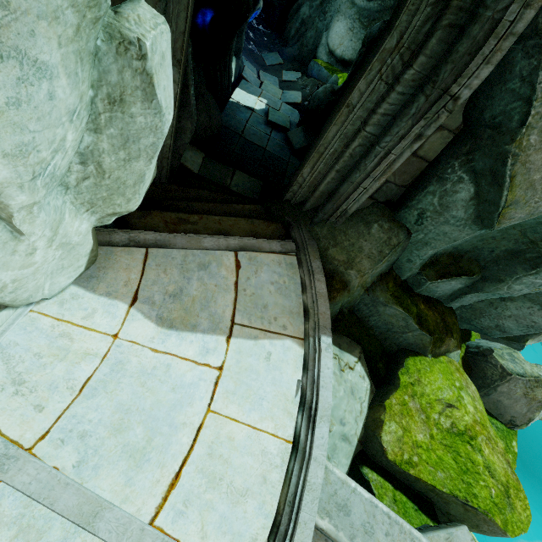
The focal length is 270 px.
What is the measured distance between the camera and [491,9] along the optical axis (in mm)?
2670

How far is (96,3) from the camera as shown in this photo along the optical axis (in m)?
1.45

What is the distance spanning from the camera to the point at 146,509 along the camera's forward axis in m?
2.83

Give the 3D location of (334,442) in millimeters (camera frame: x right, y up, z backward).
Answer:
(1094, -2934, -4637)

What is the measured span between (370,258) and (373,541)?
160 inches

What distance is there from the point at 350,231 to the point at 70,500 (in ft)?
17.1

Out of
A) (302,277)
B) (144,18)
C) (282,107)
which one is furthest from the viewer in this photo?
(282,107)

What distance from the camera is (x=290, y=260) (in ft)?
17.3

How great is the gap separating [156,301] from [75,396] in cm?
139

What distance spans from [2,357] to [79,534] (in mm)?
1937

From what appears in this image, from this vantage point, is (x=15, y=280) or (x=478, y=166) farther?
(x=478, y=166)

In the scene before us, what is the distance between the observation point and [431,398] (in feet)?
17.9

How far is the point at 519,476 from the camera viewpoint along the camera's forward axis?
48.6 feet

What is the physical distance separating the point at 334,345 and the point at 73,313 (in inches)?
172

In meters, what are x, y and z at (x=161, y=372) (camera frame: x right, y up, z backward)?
(-1.41, -1.30, -3.48)

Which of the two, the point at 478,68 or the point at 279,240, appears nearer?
the point at 478,68

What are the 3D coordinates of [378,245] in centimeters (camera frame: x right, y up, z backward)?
(199, 48, -500)

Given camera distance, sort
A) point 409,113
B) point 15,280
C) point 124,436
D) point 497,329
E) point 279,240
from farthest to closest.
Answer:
1. point 497,329
2. point 279,240
3. point 409,113
4. point 124,436
5. point 15,280

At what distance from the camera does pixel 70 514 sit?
2578 mm

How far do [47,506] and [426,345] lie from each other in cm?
620

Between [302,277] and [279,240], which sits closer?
[302,277]

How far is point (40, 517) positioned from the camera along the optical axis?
2521 millimetres

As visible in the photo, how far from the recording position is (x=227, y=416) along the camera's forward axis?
3.55 m
